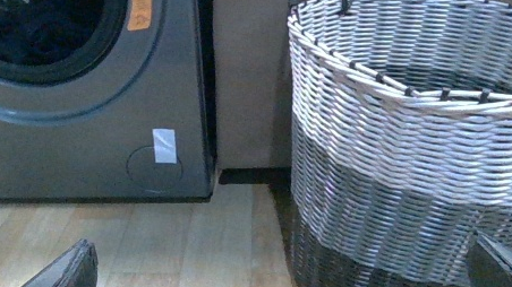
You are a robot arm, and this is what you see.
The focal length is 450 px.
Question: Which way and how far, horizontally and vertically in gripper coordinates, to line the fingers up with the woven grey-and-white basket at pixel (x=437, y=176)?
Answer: right by 7.9 inches, down by 7.5 inches

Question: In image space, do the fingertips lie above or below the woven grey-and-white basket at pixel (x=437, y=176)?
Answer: below

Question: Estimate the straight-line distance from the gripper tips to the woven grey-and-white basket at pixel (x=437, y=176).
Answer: about 16.4 inches

